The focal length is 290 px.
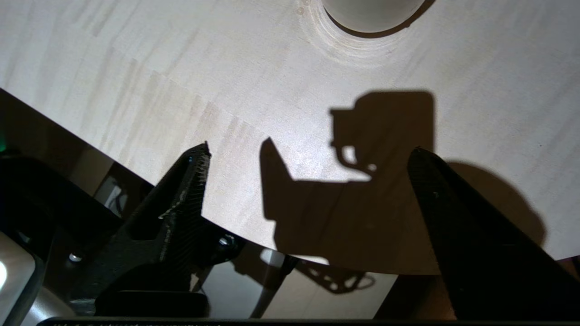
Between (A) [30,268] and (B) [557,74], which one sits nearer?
(B) [557,74]

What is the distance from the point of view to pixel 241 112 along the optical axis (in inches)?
8.17

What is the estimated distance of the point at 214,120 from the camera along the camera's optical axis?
212 mm

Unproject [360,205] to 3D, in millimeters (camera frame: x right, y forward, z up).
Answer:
(48, 198, -28)

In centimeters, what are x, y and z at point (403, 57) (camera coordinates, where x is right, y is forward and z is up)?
(7.3, 18.4, 6.8)

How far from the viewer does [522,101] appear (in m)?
0.171

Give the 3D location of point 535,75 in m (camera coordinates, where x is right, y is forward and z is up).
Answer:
(0.145, 0.170, 0.052)

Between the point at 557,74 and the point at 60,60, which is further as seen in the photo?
the point at 60,60

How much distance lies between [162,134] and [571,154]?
26.4 cm

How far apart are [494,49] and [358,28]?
0.270ft

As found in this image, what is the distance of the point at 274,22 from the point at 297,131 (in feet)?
0.240

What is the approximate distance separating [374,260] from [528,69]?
15.0 centimetres

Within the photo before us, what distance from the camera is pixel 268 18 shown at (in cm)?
19.4

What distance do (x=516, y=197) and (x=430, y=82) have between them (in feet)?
0.289

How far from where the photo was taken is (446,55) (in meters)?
0.179

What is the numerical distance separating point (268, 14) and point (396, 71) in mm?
92

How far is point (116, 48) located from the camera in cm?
22.3

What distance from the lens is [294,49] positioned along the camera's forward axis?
0.638 ft

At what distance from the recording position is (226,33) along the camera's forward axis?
0.665 feet

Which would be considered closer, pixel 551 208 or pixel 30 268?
pixel 551 208

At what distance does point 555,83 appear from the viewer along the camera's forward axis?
0.168 metres
